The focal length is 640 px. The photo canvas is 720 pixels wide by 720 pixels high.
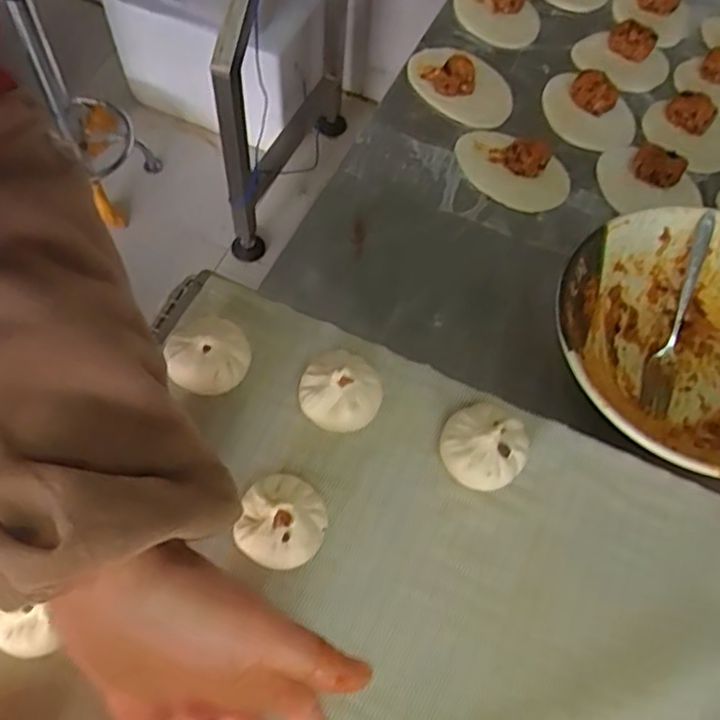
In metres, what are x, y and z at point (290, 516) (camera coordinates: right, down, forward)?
(-0.041, 0.092, 0.370)

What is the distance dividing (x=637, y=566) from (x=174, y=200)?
1296 mm

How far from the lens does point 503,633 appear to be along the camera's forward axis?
37.7 cm

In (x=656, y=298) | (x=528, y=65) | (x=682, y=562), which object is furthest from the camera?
(x=528, y=65)

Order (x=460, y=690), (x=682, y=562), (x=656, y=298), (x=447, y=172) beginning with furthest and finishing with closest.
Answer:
(x=447, y=172)
(x=656, y=298)
(x=682, y=562)
(x=460, y=690)

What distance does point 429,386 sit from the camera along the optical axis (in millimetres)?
454

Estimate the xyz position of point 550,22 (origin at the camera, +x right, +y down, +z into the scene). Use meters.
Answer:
(0.206, -0.365, 0.718)

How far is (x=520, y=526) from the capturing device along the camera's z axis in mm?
410

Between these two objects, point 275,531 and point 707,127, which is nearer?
point 275,531

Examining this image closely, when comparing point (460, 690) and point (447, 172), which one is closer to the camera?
point (460, 690)

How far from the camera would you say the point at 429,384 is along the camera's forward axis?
454 millimetres

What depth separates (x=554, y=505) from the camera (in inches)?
16.41

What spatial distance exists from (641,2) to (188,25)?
85.5cm

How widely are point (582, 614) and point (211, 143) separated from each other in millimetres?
1338

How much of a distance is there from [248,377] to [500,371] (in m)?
0.216

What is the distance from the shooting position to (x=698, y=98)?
25.09 inches

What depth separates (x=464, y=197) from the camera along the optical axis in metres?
0.608

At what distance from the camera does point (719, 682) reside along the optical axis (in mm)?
365

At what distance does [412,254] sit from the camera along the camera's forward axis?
0.578 metres

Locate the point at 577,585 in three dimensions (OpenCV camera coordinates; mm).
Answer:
(134, 139, 391)

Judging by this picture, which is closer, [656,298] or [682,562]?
[682,562]

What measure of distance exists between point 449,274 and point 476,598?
29.0cm

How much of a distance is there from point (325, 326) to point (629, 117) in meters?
0.403
